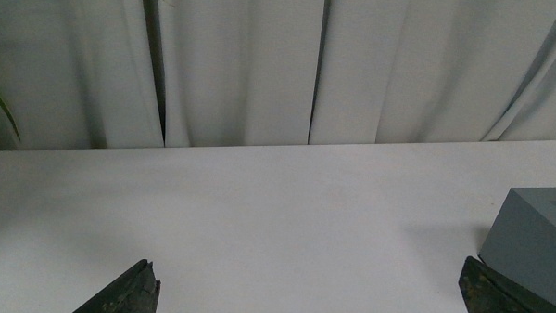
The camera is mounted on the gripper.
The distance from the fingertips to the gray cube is 292 millimetres.
